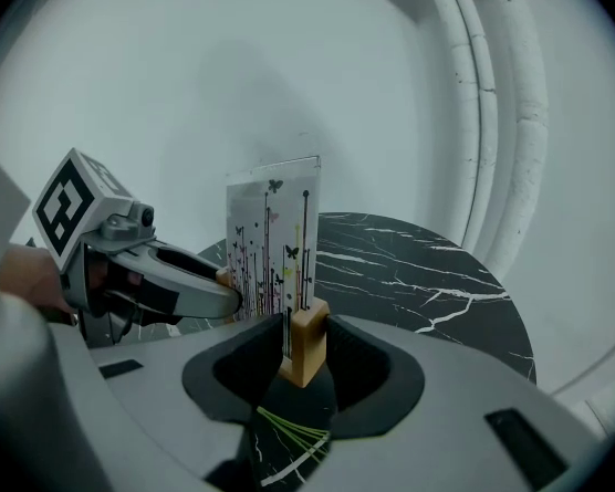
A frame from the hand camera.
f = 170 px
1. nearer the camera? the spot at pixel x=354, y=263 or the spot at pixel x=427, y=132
the spot at pixel x=354, y=263
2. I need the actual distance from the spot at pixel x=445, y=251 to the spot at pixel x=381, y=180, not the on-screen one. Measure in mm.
407 mm
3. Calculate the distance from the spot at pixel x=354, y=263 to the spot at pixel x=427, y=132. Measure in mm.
689 mm
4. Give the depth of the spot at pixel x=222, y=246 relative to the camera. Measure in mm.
504 mm
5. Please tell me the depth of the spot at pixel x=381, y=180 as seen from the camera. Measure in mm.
603 mm
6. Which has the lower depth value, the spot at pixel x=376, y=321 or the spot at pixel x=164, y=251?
the spot at pixel x=164, y=251
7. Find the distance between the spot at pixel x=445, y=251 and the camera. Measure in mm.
301 mm
